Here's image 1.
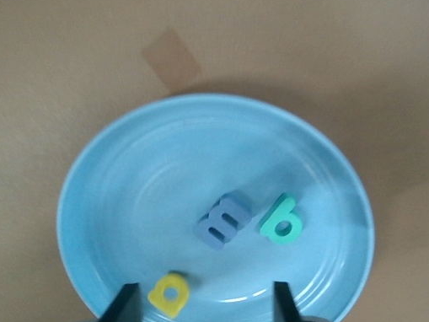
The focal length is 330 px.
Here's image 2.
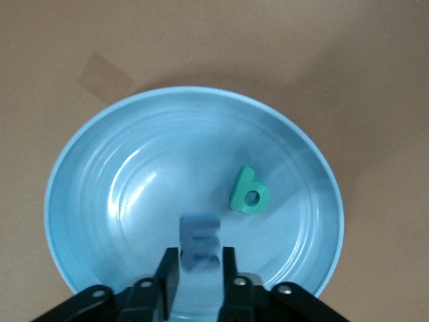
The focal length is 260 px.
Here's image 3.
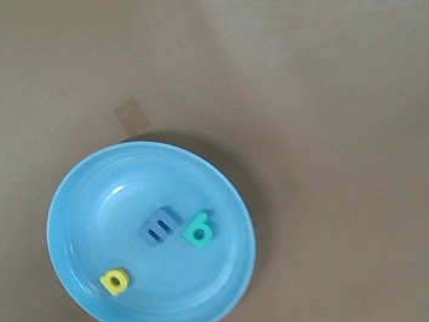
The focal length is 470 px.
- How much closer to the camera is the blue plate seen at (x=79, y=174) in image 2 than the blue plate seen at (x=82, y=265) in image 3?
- 10.9 in
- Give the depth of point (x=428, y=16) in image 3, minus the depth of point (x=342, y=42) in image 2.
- 9.1 in
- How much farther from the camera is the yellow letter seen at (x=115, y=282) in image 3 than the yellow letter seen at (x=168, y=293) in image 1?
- 8.6 in
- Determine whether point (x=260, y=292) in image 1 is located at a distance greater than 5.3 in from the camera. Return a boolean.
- true
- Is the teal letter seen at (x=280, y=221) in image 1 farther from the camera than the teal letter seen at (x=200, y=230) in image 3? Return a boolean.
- false
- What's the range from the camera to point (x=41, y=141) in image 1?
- 8.5 in
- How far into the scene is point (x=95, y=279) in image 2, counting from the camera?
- 7.6 in
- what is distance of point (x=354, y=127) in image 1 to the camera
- 7.7 in
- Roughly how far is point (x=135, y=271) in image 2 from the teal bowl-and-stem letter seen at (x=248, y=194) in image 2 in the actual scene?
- 4.3 in
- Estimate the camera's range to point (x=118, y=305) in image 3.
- 18.0 in
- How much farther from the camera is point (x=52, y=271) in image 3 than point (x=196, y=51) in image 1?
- 10.9 in
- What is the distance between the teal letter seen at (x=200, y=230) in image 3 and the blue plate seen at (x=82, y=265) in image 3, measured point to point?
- 4.9 in
